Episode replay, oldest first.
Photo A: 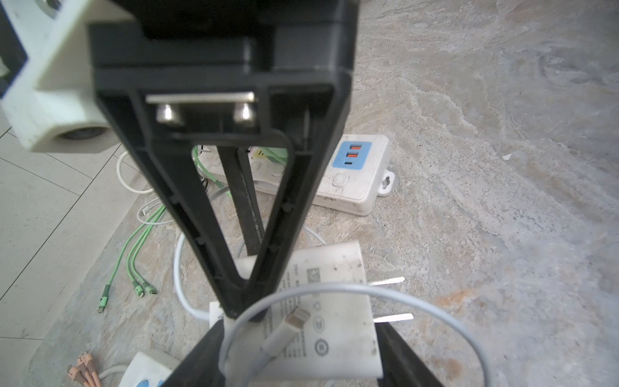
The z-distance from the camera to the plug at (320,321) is 3.1 inches.
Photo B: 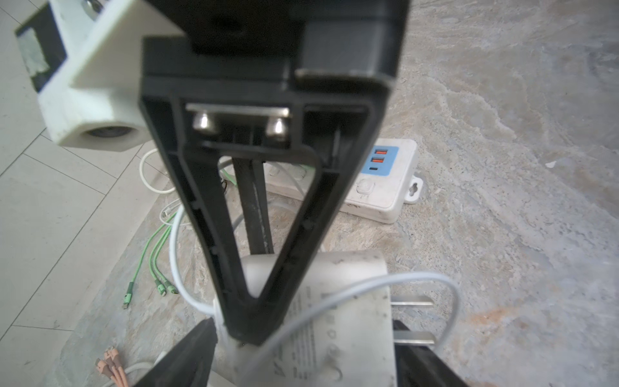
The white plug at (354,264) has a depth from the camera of 2.9 inches.
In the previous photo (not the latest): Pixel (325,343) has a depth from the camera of 3.0 inches.
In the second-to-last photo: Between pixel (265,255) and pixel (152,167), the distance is 1.7 inches.
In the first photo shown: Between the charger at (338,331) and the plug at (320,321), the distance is 0.3 inches.
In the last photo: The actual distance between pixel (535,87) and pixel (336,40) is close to 11.4 inches.
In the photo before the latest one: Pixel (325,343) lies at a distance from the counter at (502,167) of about 8.5 inches.
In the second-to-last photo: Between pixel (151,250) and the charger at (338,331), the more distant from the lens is pixel (151,250).
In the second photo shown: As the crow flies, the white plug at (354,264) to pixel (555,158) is 8.8 inches.
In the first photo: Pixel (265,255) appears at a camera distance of 2.9 inches.
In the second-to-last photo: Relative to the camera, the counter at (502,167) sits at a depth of 7.5 inches.
